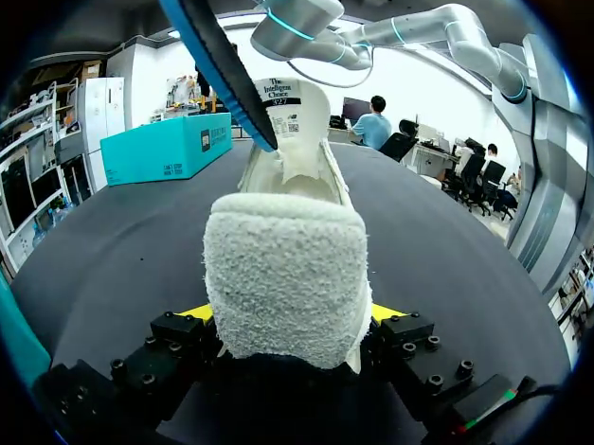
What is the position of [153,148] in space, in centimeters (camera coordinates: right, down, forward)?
(-31.8, -16.8, 33.7)

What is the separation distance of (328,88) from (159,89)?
9.438 ft

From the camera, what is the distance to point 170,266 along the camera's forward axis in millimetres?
169

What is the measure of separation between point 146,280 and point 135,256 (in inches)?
1.98

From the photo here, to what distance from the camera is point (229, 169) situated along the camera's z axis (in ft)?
1.463

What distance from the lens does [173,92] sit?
2379 millimetres

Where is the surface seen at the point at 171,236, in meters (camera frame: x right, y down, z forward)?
(-0.155, 0.016, 0.211)

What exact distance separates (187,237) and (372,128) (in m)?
2.312

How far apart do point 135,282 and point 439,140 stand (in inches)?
157.03

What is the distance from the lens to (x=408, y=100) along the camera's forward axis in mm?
2571

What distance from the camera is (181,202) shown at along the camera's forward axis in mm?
290

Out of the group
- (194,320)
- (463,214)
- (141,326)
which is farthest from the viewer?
(463,214)

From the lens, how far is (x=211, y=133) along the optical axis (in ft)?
1.570

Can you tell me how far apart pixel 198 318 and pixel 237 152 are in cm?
62.9

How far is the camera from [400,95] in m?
2.534

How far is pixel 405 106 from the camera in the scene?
262.6 cm

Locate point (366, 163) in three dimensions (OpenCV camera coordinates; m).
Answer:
(0.225, -0.194, 0.606)

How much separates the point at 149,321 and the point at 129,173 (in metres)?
0.438

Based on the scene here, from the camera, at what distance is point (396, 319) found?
0.066 metres

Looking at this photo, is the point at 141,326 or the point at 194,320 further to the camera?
the point at 141,326

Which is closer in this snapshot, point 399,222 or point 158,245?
point 158,245

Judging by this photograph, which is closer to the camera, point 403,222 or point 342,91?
point 403,222

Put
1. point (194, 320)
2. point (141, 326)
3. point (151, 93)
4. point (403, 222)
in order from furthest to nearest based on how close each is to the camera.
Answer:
point (151, 93) → point (403, 222) → point (141, 326) → point (194, 320)
